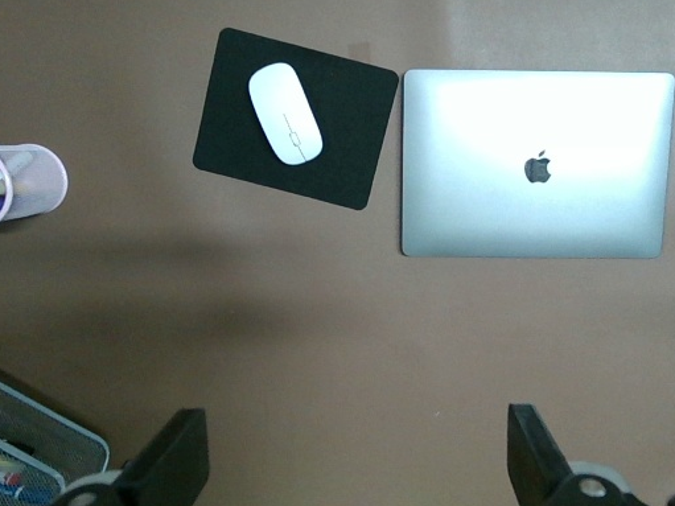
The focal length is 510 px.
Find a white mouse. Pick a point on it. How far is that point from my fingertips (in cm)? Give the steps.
Where the fingertips would meet: at (360, 417), depth ≈ 16.4 cm
White mouse: at (287, 112), depth ≈ 56.4 cm
Ahead = object depth − fingertip depth = 56.4 − 16.4 = 40.0 cm
Right of the fingertips ≈ -10.5 cm
Down from the fingertips ≈ -18.4 cm
Distance = √(ahead² + right² + down²) = √(40.0² + (-10.5)² + (-18.4)²) = 45.3 cm
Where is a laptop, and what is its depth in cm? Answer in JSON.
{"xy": [535, 164], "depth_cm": 58.1}
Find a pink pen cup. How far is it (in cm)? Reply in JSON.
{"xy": [25, 185], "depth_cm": 54.9}
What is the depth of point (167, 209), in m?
0.601
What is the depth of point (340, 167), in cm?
59.1
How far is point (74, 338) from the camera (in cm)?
62.4
